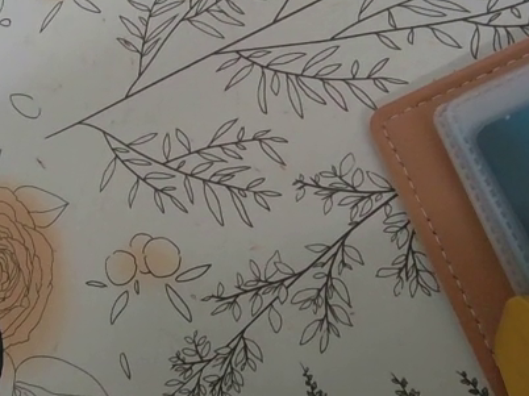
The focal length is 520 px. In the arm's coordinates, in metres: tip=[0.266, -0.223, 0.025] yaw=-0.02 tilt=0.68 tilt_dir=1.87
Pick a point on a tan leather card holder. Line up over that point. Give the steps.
Tan leather card holder: at (474, 283)
Spot straight below the gripper: (268, 311)
Offset right in the picture ~ 0.042 m
Offset up in the picture ~ 0.006 m
Picture right, in the arm's axes = (cos(yaw), sin(yaw)) = (cos(-0.02), sin(-0.02)) = (1.000, -0.020)
Picture up, in the arm's axes = (-sin(yaw), cos(yaw)) = (0.020, 1.000)
Move = offset right * picture right + offset up * picture up = 0.042 * (1.000, -0.020) + 0.006 * (0.020, 1.000) = (0.042, 0.005) m
Target = tip + move = (0.266, -0.223) + (0.042, 0.005) = (0.308, -0.218) m
Distance to move = sqrt(0.042**2 + 0.005**2) = 0.042 m
Lined up before moving (within 0.02 m)? 0.042 >= 0.02, so no
